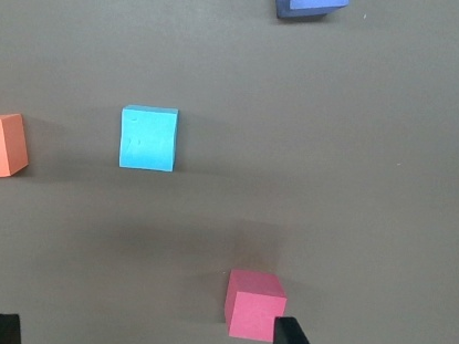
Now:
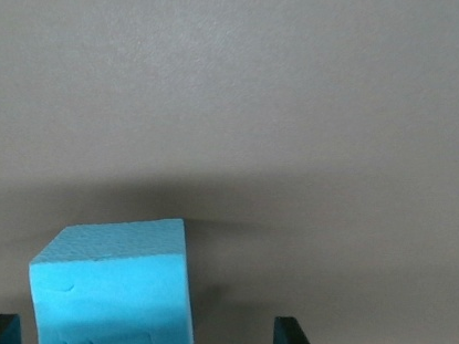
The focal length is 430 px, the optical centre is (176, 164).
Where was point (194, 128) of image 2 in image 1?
[189, 72]
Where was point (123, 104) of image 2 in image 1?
[161, 56]
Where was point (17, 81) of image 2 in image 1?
[118, 39]
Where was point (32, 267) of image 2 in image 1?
[124, 109]
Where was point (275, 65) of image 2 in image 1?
[228, 50]
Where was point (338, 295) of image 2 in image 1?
[239, 154]
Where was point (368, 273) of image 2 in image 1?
[253, 147]
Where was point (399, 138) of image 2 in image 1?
[275, 91]
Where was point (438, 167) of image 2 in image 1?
[290, 106]
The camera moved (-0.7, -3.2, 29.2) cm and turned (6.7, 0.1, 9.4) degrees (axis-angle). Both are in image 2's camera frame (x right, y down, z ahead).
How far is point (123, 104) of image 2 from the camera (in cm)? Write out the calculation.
Same point in image 1: (161, 56)
Lens distortion: small
Corrected for the turn = (161, 56) rotated by (-6.7, -0.1, -9.4) degrees = (148, 112)
Shift in x = 148 - 123 = 25 px
Pixels from centre = 148 - 176 = -28 px
Depth = (focal length × move right - pixels from centre × move ahead) / shift = (430 × (-0.7) - (-28) × 29.2) / 25 = (-301 - (-817.6)) / 25 = 516.6 / 25 = 20.7 cm
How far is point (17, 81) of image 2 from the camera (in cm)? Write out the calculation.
Same point in image 1: (118, 39)
Lens distortion: small
Corrected for the turn = (118, 39) rotated by (-6.7, -0.1, -9.4) degrees = (104, 103)
Shift in x = 104 - 17 = 87 px
Pixels from centre = 104 - 176 = -72 px
Depth = (focal length × move right - pixels from centre × move ahead) / shift = (430 × (-0.7) - (-72) × 29.2) / 87 = (-301 - (-2102.4)) / 87 = 1801.4 / 87 = 20.7 cm
